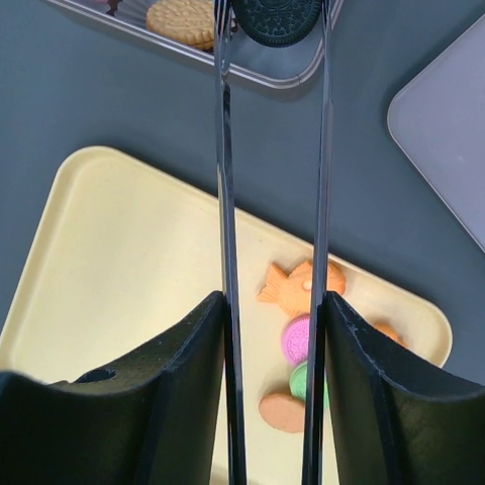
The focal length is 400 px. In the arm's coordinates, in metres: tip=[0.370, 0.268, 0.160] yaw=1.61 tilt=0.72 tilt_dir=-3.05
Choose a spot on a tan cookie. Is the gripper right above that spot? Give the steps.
Tan cookie: pixel (281, 409)
Going straight down, the gripper lands at: (284, 244)
Offset right in the picture ≈ 0.000 m
Offset up in the picture ≈ -0.126 m
Picture right, in the arm's axes = (cos(yaw), sin(yaw)) = (cos(1.61), sin(1.61)) = (-0.039, 0.999)
Picture up, in the arm's axes = (-sin(yaw), cos(yaw)) = (-0.999, -0.039)
Move = offset right * picture right + offset up * picture up = 0.000 * (-0.039, 0.999) + (-0.126) * (-0.999, -0.039) = (0.126, 0.005) m
Goal = tip + move = (0.370, 0.268) + (0.126, 0.005) = (0.496, 0.273) m
Distance to move = sqrt(0.126^2 + 0.005^2) = 0.126 m
Lined up (within 0.02 m)? 0.126 >= 0.02, so no
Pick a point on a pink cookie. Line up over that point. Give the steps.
Pink cookie: pixel (295, 341)
Going straight down, the gripper lands at: (284, 244)
Offset right in the picture ≈ 0.009 m
Offset up in the picture ≈ -0.071 m
Picture right, in the arm's axes = (cos(yaw), sin(yaw)) = (cos(1.61), sin(1.61)) = (-0.039, 0.999)
Picture up, in the arm's axes = (-sin(yaw), cos(yaw)) = (-0.999, -0.039)
Move = offset right * picture right + offset up * picture up = 0.009 * (-0.039, 0.999) + (-0.071) * (-0.999, -0.039) = (0.071, 0.012) m
Goal = tip + move = (0.370, 0.268) + (0.071, 0.012) = (0.441, 0.280) m
Distance to move = sqrt(0.071^2 + 0.012^2) = 0.072 m
Lined up before moving (within 0.02 m)? 0.072 >= 0.02, so no
